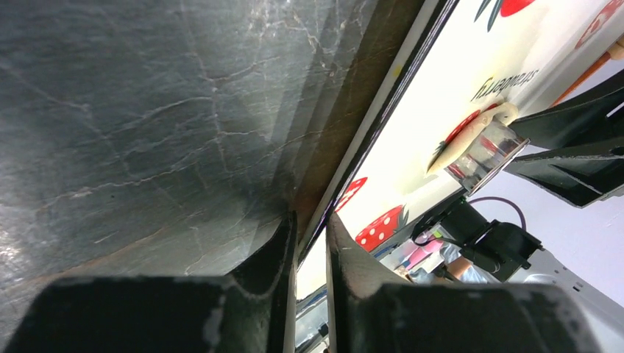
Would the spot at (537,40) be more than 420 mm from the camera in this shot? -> No
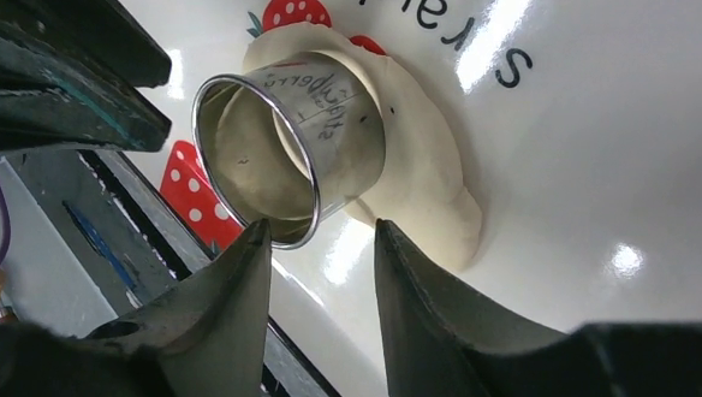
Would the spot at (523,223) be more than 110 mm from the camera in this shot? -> Yes
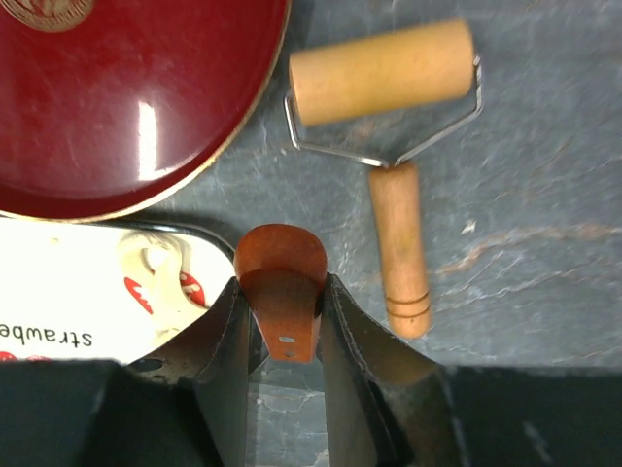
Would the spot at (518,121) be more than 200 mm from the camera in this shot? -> Yes
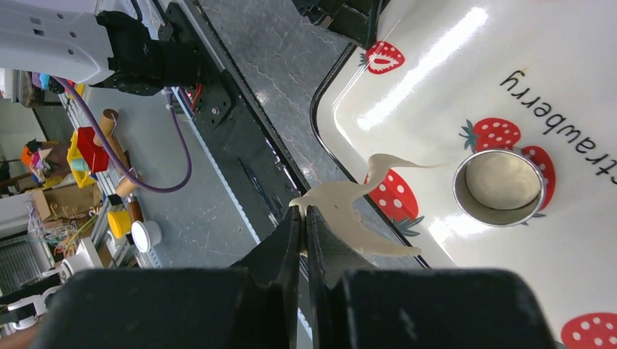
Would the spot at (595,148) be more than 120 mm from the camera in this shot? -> Yes
